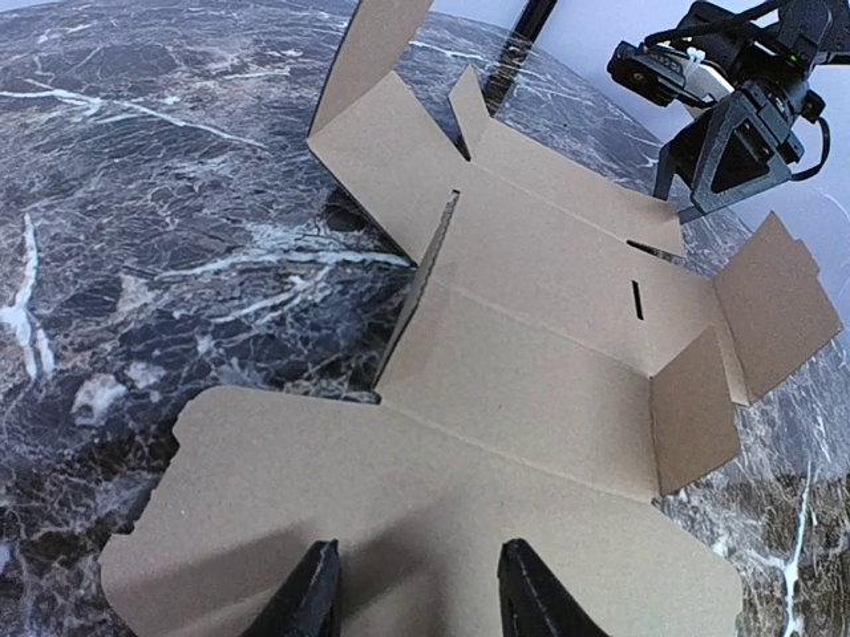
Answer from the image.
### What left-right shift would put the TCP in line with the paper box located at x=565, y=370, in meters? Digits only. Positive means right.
0.054

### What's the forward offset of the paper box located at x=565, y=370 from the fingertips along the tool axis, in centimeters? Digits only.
8.1

